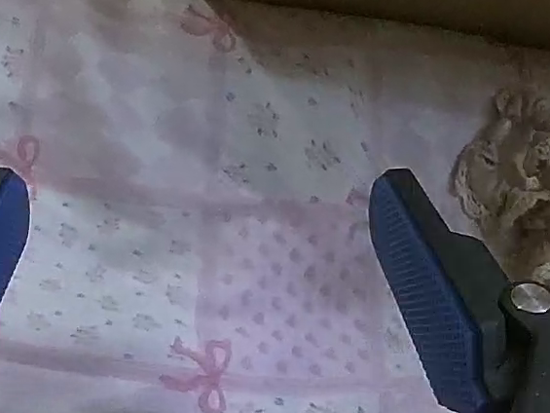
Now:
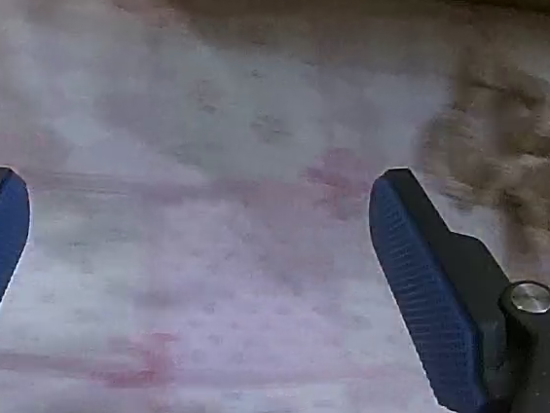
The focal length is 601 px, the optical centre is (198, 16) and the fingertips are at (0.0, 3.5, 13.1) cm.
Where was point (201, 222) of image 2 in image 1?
[254, 238]
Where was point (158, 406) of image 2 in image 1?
[209, 409]
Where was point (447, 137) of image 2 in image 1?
[472, 164]
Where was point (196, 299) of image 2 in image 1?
[246, 310]
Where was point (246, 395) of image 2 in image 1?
[289, 401]
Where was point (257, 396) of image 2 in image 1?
[298, 402]
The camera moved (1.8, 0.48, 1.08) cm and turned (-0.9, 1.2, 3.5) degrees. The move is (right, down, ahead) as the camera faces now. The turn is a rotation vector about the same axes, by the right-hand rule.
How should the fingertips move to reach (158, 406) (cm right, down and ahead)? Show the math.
Same point in image 1: (209, 409)
Lens distortion: too large to triangulate
Estimated depth ≈ 14.1 cm
Right of the camera ≈ -1.1 cm
Down from the camera ≈ 10.8 cm
From the fingertips = (right, down, depth) - fingertips = (-1.1, 10.8, 14.1) - (0.0, 3.5, 13.1) = (-1.1, 7.3, 1.0) cm
Between the fingers? no
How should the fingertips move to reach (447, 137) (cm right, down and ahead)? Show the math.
Same point in image 1: (472, 164)
Lens distortion: too large to triangulate
Estimated depth ≈ 20.1 cm
Right of the camera ≈ 9.0 cm
Down from the camera ≈ 4.4 cm
From the fingertips = (right, down, depth) - fingertips = (9.0, 4.4, 20.1) - (0.0, 3.5, 13.1) = (9.0, 0.9, 7.0) cm
Between the fingers? no
